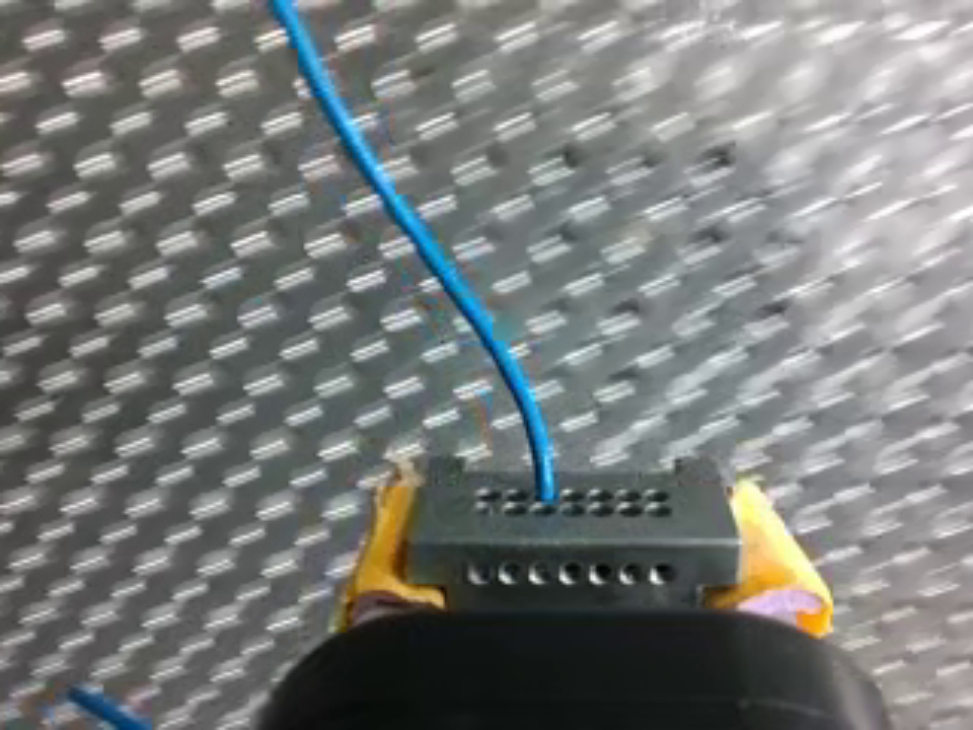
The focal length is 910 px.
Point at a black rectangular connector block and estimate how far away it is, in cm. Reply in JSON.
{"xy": [630, 542], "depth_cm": 11.0}
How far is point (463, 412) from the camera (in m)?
0.26
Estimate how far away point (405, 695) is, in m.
0.08
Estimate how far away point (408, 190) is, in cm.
24.1
